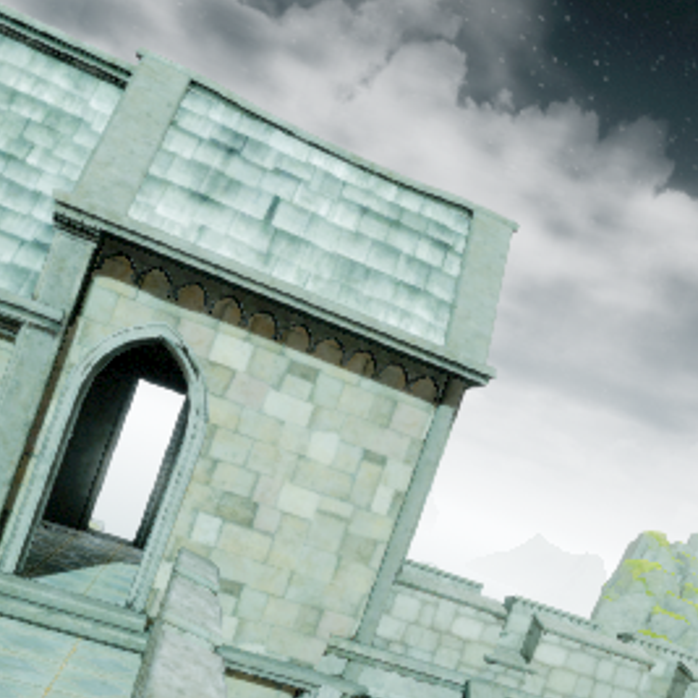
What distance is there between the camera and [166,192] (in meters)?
13.4

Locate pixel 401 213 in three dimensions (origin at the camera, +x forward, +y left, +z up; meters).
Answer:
(14.79, -0.95, 2.17)

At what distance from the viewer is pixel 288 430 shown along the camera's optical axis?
1362 centimetres

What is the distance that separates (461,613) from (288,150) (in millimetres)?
8220

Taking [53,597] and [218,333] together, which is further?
[218,333]

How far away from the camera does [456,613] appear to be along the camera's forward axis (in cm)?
1374

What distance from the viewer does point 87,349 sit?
43.5 ft

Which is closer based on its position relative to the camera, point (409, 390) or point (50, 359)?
point (50, 359)

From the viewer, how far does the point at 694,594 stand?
57.8 m

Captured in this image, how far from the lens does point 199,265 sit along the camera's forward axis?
13.0 m

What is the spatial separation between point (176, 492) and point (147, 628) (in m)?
2.19

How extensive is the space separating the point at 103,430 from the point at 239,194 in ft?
26.6

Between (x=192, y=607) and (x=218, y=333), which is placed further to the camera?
(x=218, y=333)

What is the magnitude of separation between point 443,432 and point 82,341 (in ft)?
19.0

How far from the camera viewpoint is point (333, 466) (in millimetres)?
13663

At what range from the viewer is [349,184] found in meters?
14.7

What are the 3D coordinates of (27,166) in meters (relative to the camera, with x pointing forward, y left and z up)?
(14.26, 4.89, 2.65)

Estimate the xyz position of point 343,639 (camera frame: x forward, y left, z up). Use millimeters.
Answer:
(13264, 86, -4808)

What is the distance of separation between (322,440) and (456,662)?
4.48 m

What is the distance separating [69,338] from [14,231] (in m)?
1.75

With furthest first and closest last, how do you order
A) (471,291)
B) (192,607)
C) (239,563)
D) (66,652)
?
1. (471,291)
2. (239,563)
3. (66,652)
4. (192,607)

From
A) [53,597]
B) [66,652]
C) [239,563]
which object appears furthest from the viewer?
[239,563]

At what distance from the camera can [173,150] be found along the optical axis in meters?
13.9
